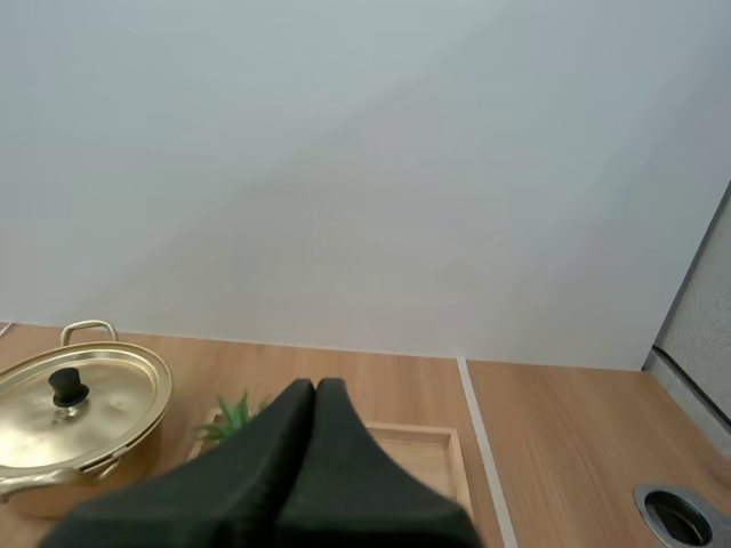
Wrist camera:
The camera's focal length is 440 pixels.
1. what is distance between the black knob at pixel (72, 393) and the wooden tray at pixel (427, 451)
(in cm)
Approximately 36.7 centimeters.
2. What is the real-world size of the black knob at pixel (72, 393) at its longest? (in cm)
Approximately 3.5 centimeters.
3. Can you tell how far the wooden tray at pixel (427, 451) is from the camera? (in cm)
Approximately 50.1 centimeters.
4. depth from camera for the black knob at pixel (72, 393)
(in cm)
Approximately 41.1 centimeters.
